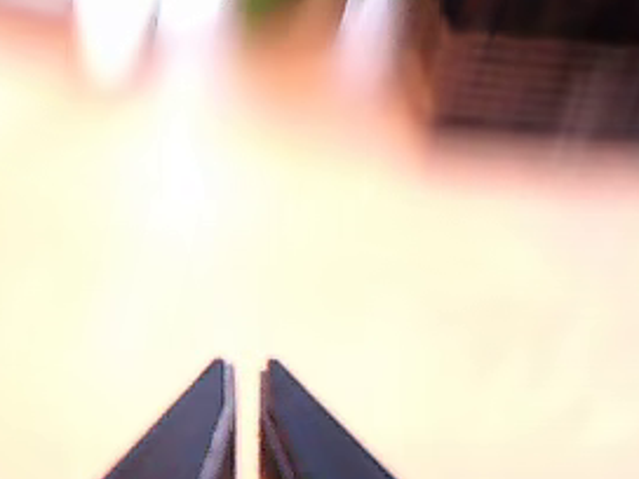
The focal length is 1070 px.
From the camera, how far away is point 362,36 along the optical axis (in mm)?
499

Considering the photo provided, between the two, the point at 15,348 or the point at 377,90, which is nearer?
the point at 15,348

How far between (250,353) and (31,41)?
21.5 centimetres

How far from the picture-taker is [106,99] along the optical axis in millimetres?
438

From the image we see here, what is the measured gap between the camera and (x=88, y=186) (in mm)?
390

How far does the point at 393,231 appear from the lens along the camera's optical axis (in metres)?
0.386

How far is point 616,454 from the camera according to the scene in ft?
1.037

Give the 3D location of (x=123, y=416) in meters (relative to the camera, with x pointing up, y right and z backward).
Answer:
(-0.051, -0.056, -0.308)

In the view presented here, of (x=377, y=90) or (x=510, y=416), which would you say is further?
(x=377, y=90)

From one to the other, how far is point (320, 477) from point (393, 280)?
266 millimetres

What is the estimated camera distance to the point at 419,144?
1.415ft

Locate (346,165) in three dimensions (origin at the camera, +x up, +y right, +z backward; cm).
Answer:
(2.9, 1.0, -41.5)

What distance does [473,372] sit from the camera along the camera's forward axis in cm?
33.6

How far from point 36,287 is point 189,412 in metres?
0.244

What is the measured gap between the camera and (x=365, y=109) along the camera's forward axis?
449mm

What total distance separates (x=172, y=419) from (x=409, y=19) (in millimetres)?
404

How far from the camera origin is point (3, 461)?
0.957ft

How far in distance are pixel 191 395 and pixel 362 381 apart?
212mm

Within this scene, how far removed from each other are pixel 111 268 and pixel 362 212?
0.313 ft

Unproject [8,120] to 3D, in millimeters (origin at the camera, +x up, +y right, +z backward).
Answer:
(48, -125, -420)
